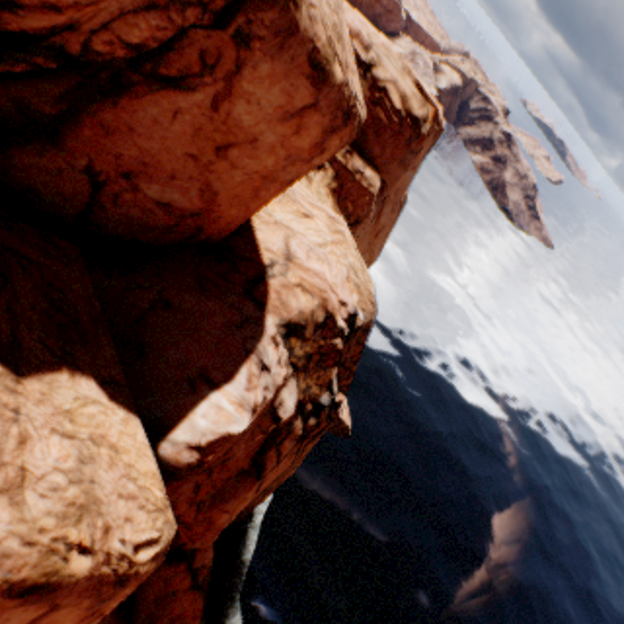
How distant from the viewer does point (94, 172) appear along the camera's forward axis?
754 inches

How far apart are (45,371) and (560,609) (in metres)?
57.4

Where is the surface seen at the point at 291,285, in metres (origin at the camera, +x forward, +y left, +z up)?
(24.99, 0.73, 0.93)

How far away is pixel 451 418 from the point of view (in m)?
62.6

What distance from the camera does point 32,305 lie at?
14712 millimetres

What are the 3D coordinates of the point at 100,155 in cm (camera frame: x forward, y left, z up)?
(1876, 599, 439)

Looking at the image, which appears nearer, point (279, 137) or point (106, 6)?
point (106, 6)

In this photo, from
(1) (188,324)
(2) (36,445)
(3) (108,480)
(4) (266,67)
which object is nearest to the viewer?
(2) (36,445)

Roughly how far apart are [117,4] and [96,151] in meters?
5.25

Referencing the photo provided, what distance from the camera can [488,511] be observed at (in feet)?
186

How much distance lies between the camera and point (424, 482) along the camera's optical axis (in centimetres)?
5223

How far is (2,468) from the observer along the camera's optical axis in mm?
12768

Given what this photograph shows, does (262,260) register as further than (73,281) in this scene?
Yes

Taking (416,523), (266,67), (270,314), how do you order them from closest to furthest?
(266,67) < (270,314) < (416,523)

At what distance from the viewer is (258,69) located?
60.5ft

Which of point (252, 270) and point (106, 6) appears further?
point (252, 270)

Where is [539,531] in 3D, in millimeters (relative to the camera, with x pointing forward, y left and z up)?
(61736, -23711, -22943)

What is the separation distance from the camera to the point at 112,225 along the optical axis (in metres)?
21.1

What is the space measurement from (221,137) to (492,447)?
54.6m

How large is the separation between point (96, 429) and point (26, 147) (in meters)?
8.24

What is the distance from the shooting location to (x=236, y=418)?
20.3m

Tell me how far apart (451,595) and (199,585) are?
90.1ft

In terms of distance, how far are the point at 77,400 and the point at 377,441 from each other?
127 ft
